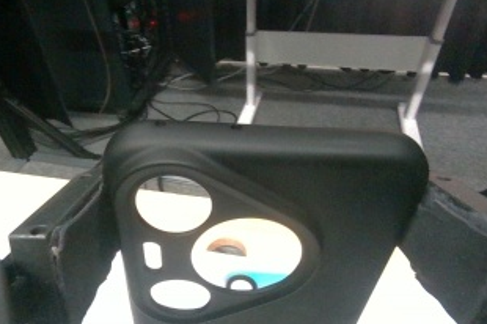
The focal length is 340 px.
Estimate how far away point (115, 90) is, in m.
1.583
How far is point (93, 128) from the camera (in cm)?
168.1
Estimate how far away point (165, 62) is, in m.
2.049
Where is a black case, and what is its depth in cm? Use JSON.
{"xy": [332, 183], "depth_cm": 7.9}
